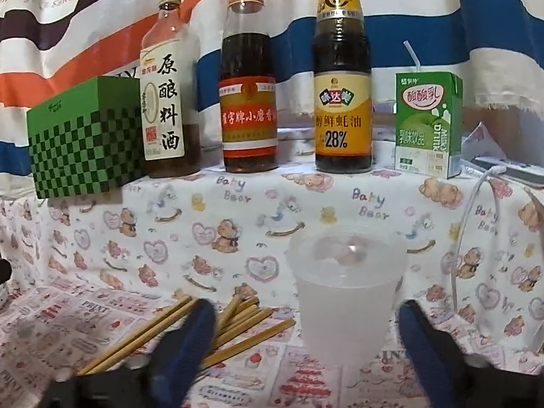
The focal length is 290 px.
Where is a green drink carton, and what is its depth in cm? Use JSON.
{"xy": [428, 121], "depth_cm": 25.3}
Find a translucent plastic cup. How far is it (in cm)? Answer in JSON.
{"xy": [347, 284], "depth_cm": 18.7}
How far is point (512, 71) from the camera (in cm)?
17.1
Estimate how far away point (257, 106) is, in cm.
27.1
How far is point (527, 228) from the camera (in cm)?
24.7
